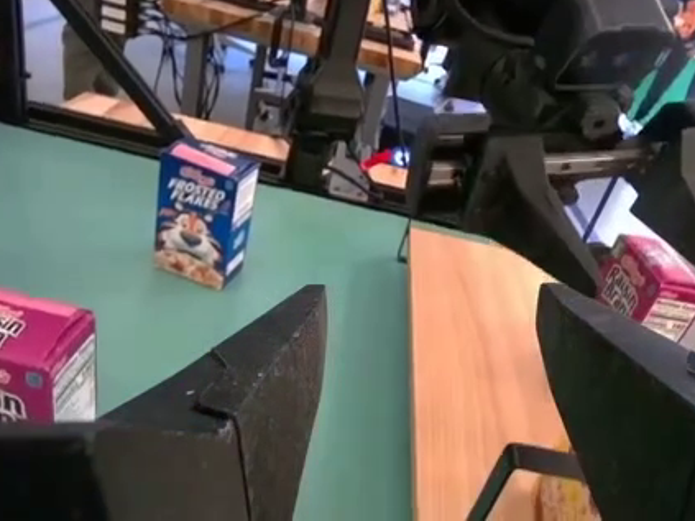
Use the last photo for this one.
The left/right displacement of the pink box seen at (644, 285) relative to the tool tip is 170 mm to the right.
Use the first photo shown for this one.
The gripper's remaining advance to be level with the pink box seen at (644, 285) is 251 mm.
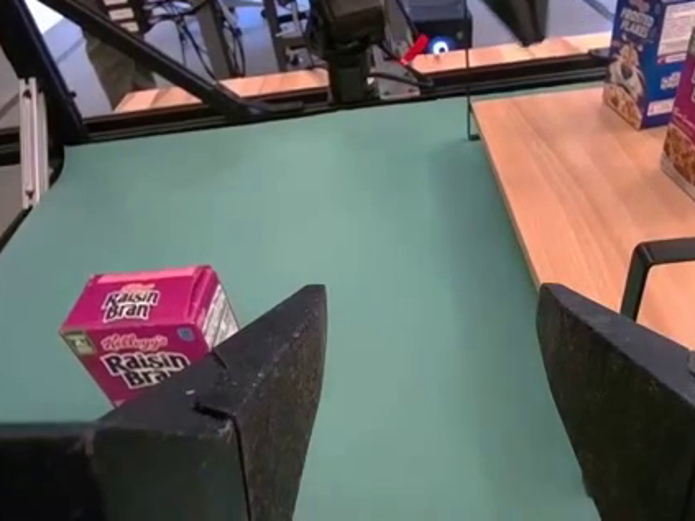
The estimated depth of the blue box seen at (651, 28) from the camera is 449 mm.
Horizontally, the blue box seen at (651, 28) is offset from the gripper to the right.
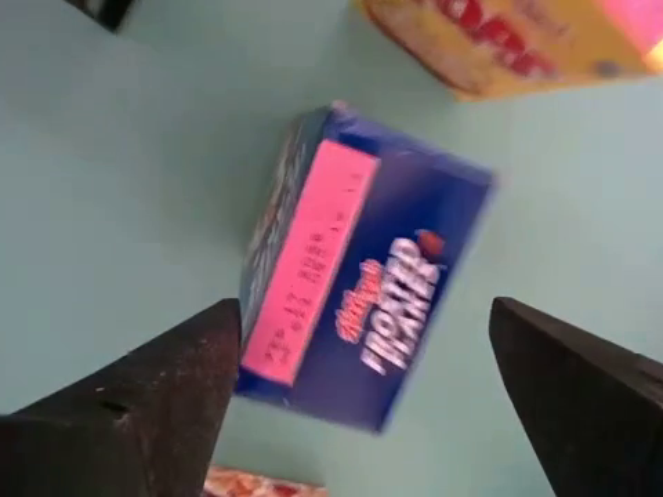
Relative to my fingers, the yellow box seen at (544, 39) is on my right.
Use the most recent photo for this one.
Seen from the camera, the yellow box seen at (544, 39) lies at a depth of 123 mm.
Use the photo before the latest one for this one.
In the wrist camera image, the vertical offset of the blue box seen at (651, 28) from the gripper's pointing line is 50 mm up.
